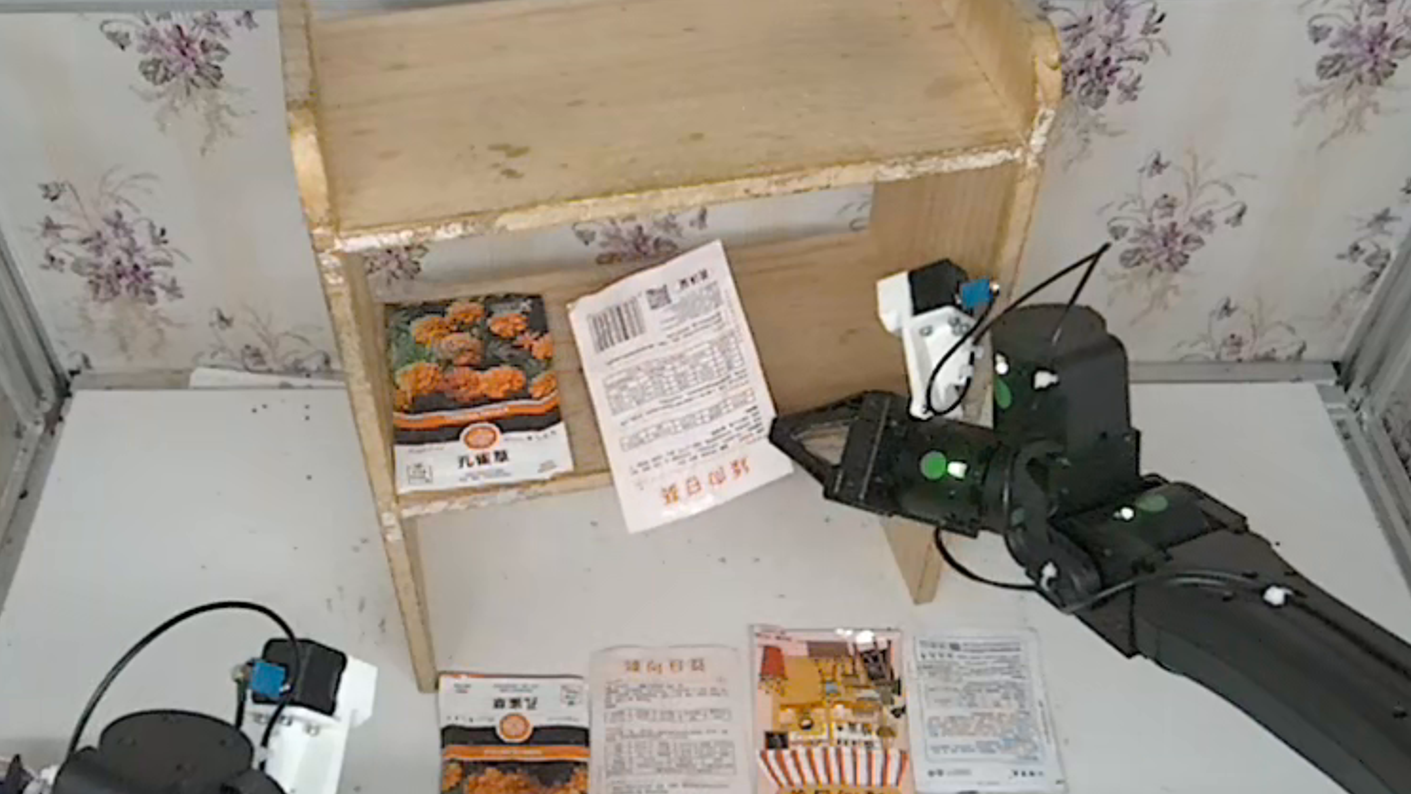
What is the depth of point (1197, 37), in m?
1.039
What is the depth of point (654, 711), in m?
1.011
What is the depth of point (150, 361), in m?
1.251
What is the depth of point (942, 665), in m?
1.033
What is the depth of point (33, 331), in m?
1.204
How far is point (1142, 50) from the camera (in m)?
1.047
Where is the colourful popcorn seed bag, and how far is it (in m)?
(832, 711), 1.011 m
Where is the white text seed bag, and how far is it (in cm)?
(986, 713), 101.0 cm
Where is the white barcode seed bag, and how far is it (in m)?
(671, 718), 1.009 m
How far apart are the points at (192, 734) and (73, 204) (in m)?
0.736
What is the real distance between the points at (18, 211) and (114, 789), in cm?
79.2
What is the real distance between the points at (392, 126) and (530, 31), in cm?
11.8
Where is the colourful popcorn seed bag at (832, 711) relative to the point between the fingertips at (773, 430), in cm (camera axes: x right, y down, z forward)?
5.6, 19.6, 15.9
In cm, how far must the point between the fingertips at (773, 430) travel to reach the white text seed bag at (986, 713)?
30.3
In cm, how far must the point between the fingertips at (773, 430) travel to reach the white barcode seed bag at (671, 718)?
26.3
